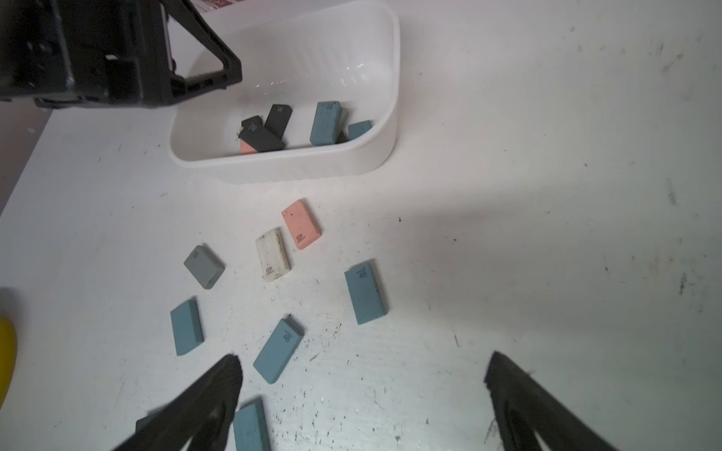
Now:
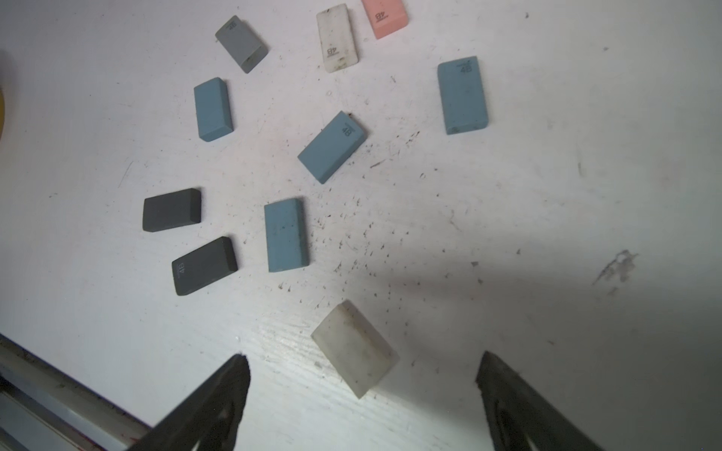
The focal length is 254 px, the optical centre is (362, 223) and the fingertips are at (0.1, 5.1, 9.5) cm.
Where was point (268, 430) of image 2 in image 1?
out of view
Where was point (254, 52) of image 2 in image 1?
[213, 276]
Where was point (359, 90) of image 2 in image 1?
[294, 293]
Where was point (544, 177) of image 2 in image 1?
[433, 352]
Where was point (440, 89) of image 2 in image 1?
[349, 290]
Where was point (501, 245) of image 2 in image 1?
[414, 418]
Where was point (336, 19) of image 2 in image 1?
[269, 243]
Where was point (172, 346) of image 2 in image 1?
out of view
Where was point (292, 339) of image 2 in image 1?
out of view
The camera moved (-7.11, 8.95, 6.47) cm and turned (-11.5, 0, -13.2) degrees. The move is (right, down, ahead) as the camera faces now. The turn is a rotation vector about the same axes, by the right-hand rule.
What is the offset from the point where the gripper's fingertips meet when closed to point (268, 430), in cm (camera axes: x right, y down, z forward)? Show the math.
In image 1: out of view, so can't triangulate
Depth by eye ≈ 15.9 cm
Right of the camera ≈ -5.9 cm
Down from the camera ≈ 12.2 cm
From the fingertips = (right, down, depth) − fingertips = (-5.9, 12.2, 15.9) − (0.1, 5.1, 9.5) = (-6.0, 7.1, 6.4) cm
Would closing now pinch that exact spot? no
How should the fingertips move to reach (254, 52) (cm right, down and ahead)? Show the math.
In image 1: (213, 276)
Lens distortion: small, but non-square pixels can throw off triangulation
Depth by eye ≈ 20.4 cm
Right of the camera ≈ -8.8 cm
Down from the camera ≈ -12.8 cm
From the fingertips = (right, down, depth) − fingertips = (-8.8, -12.8, 20.4) − (0.1, 5.1, 9.5) = (-8.9, -17.9, 10.9) cm
Would closing now pinch that exact spot? no
